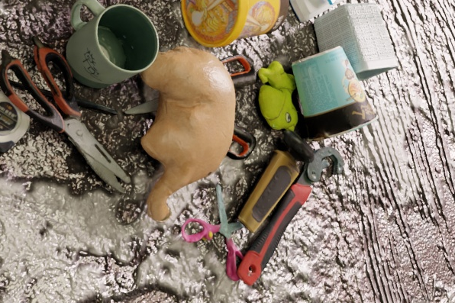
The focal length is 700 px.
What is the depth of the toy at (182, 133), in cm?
90.0
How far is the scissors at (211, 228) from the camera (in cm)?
94.6
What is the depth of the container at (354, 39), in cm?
110.8
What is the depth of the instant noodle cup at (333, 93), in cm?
103.6
